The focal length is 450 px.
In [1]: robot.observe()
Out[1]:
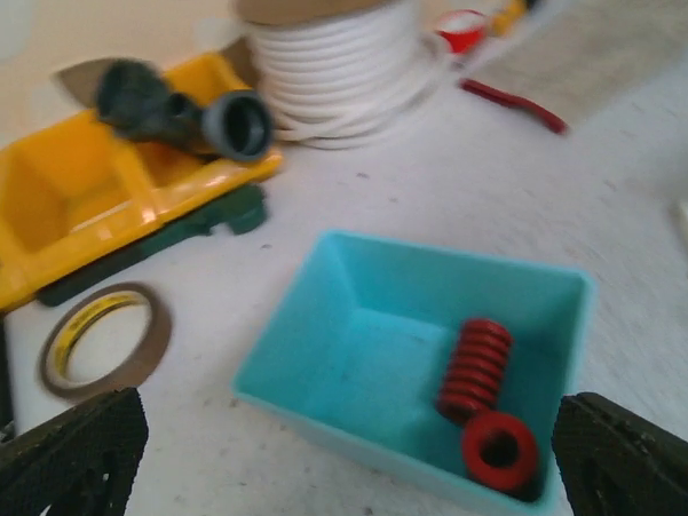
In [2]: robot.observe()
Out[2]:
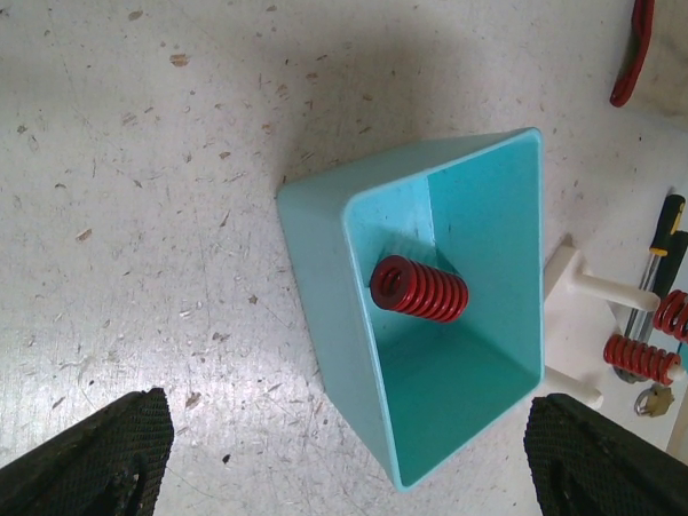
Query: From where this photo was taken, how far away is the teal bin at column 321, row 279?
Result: 188 millimetres
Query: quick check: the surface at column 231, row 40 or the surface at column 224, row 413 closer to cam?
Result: the surface at column 231, row 40
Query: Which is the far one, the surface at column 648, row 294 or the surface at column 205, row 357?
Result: the surface at column 648, row 294
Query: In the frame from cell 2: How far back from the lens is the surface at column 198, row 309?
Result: 204 millimetres
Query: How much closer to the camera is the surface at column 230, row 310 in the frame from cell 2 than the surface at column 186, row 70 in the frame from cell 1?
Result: 261 millimetres
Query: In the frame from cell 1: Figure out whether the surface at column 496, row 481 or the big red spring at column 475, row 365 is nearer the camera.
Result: the surface at column 496, row 481
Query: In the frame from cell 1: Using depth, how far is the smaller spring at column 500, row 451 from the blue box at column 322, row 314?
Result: 123 millimetres
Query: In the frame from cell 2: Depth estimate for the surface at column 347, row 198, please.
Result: 149 millimetres
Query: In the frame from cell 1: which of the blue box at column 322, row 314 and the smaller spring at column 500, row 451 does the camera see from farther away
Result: the blue box
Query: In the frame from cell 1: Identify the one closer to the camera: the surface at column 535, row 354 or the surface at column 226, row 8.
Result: the surface at column 535, row 354
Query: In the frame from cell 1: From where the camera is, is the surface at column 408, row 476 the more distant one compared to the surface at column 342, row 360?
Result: no
